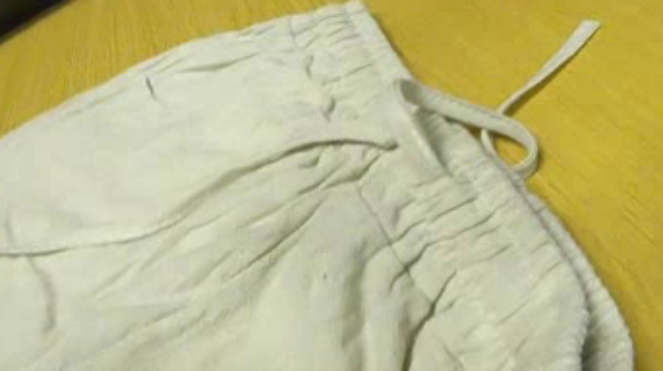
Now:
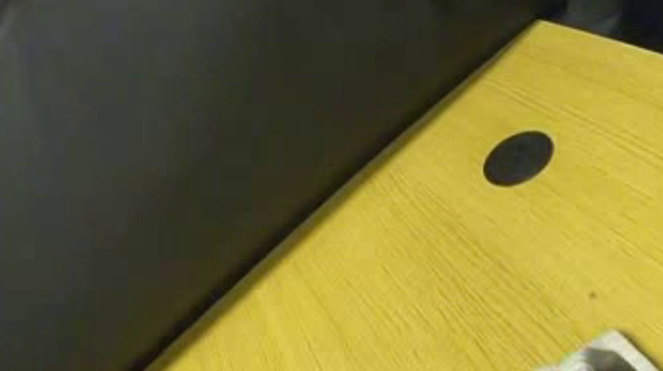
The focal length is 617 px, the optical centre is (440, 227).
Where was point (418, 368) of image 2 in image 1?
[181, 23]
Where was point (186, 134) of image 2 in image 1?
out of view
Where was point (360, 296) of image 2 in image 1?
out of view
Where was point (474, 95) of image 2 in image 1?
out of view
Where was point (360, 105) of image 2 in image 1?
out of view
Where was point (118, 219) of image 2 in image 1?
out of view
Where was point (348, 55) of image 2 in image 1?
out of view
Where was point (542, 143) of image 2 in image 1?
out of view
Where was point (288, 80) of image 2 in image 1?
out of view
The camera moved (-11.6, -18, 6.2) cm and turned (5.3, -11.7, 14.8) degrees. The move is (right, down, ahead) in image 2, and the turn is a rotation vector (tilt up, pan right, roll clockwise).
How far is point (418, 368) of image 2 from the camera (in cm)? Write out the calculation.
Same point in image 1: (181, 23)
Lens distortion: too large to triangulate
Depth ≈ 36.5 cm
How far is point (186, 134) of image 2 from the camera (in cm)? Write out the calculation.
Same point in image 1: out of view, so can't triangulate
Depth ≈ 41.0 cm
